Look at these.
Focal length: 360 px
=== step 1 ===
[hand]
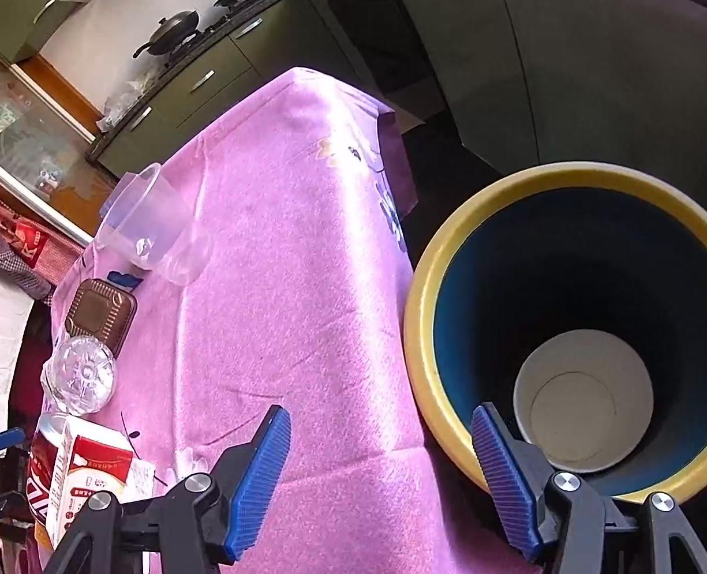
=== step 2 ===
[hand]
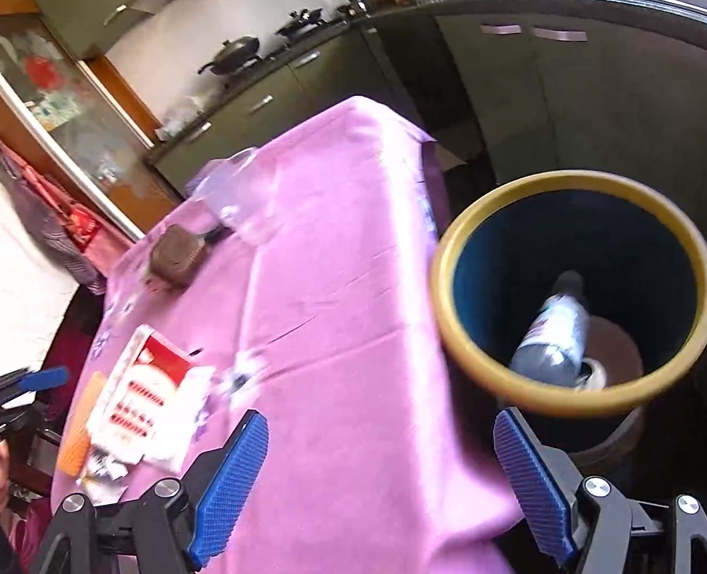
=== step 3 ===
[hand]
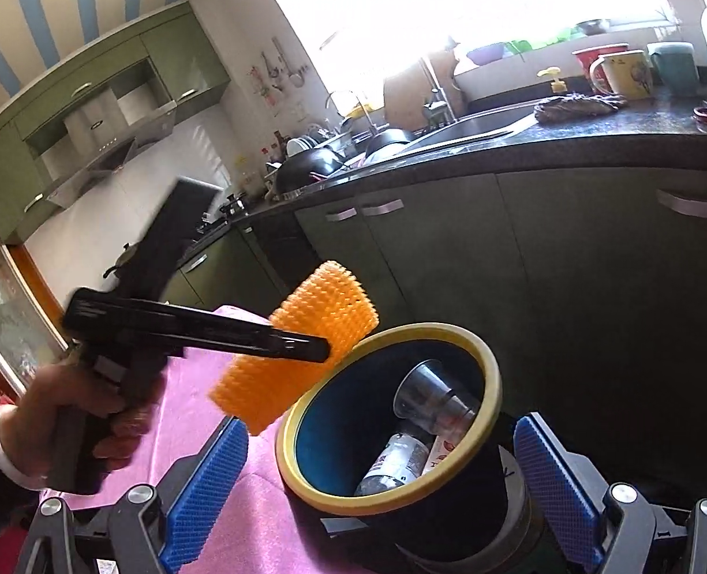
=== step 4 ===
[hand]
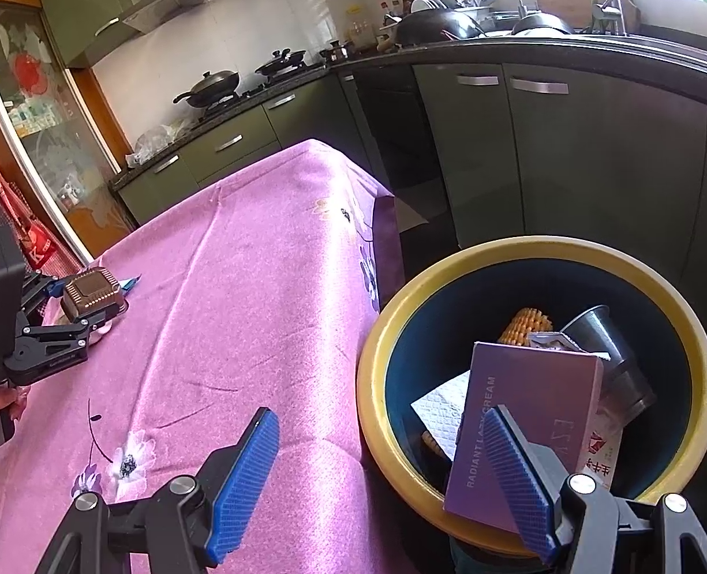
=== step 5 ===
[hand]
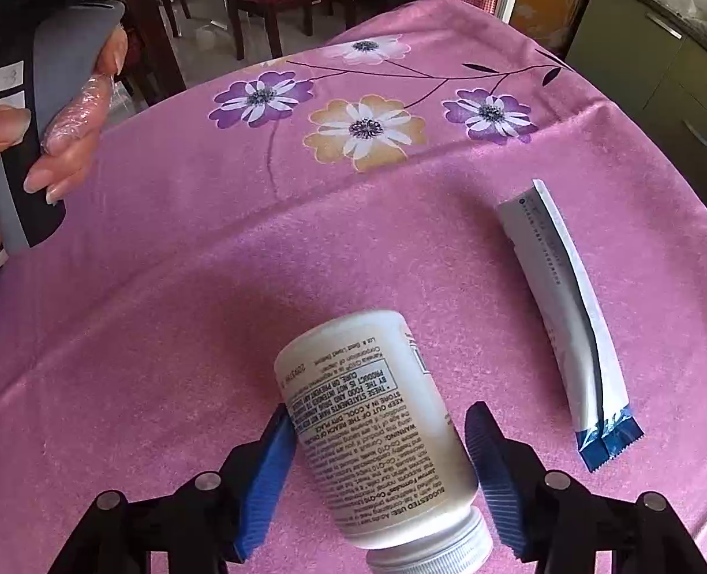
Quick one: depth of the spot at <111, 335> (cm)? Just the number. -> 14.5
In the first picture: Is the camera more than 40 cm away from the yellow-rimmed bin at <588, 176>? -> No.
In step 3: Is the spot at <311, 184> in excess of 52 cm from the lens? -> Yes.
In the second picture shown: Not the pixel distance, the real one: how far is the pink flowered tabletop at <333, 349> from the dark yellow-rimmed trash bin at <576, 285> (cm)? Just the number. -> 24.4
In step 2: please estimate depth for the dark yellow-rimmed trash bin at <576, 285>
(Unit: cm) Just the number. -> 29.8
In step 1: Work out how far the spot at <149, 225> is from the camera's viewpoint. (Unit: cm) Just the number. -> 21.6
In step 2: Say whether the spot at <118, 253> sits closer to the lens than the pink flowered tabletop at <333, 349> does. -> No.
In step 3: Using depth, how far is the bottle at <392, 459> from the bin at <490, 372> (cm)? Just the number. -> 13.6
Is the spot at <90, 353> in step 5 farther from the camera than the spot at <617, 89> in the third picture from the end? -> No.
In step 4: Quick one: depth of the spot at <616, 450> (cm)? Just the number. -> 19.2
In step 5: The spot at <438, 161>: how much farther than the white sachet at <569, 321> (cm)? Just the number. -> 6.2
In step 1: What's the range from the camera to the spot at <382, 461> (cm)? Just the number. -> 13.1
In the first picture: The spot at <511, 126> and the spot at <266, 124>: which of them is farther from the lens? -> spot at <511, 126>
